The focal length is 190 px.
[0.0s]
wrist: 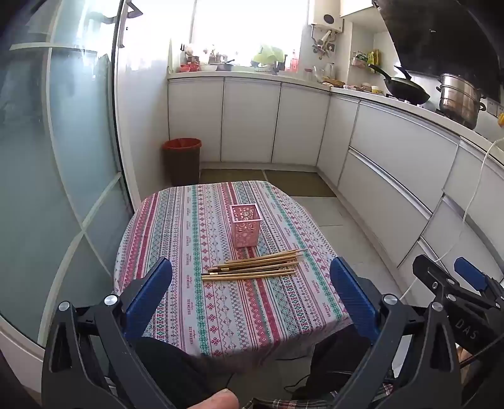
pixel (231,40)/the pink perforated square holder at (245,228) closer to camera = pink perforated square holder at (245,228)
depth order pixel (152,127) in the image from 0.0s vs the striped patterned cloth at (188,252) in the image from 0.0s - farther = pixel (152,127) in the image from 0.0s
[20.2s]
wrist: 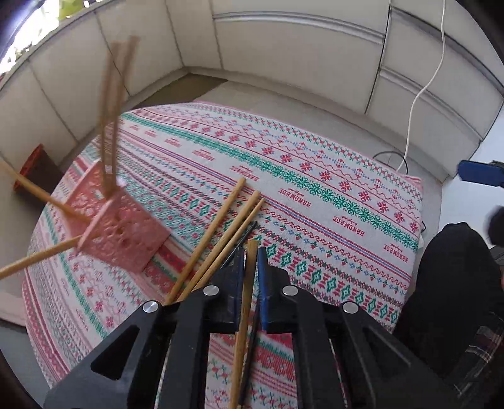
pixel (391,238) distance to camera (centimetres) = 19
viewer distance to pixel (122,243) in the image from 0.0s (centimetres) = 45
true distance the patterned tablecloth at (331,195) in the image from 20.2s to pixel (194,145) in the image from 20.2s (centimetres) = 21
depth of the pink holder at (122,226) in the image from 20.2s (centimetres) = 14
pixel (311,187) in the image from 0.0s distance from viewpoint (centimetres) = 144
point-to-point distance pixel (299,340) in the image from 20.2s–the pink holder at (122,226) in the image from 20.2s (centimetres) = 16
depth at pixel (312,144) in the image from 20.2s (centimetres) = 26
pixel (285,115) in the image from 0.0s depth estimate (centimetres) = 132
